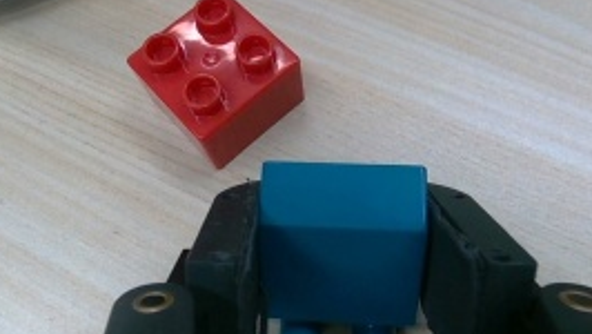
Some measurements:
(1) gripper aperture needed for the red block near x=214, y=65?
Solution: 3.0 cm.
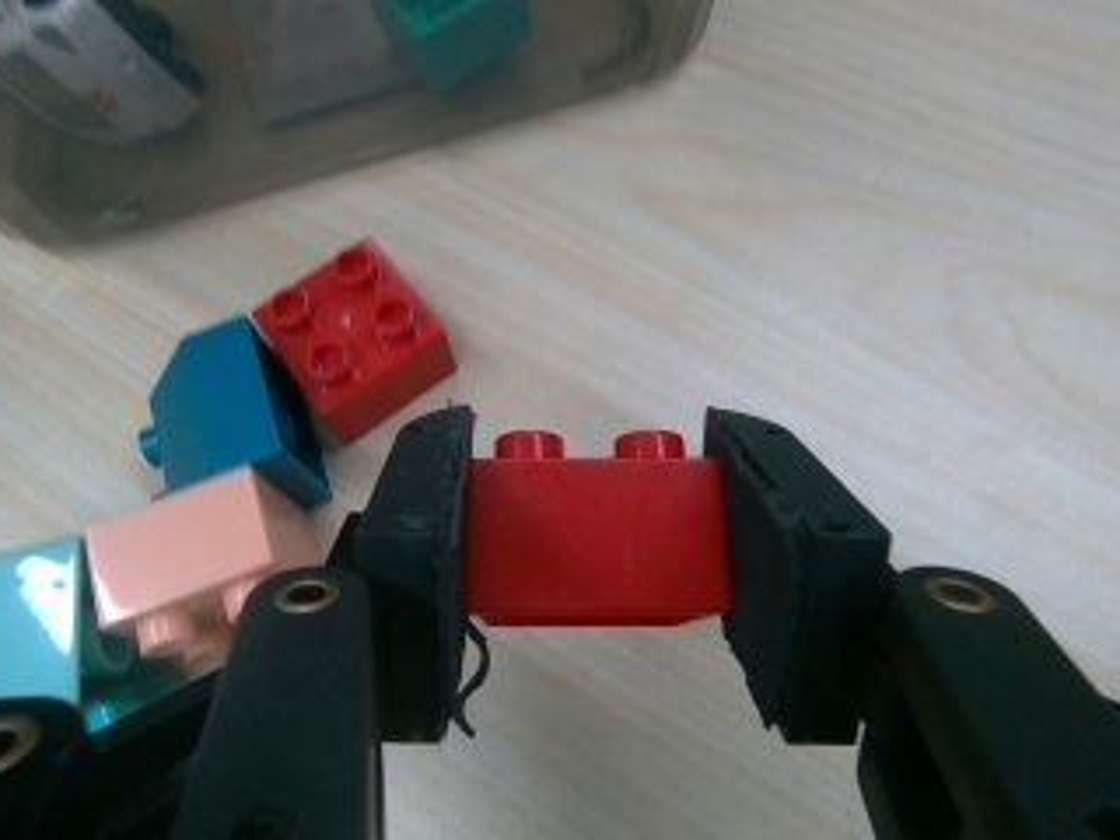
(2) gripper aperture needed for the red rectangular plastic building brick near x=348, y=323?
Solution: 3.0 cm.
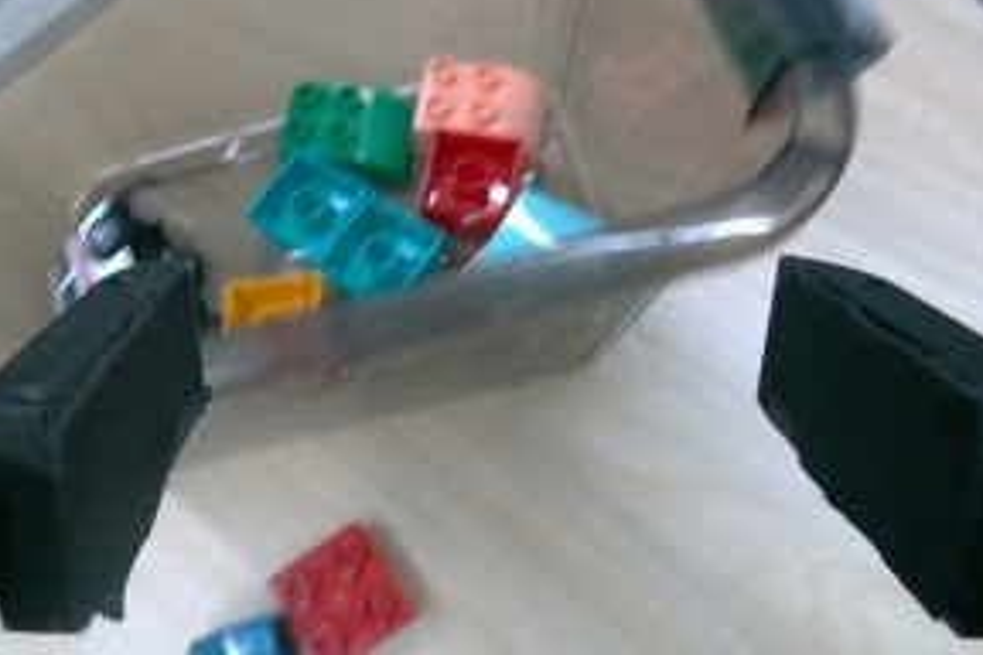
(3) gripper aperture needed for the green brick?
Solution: 3.1 cm.
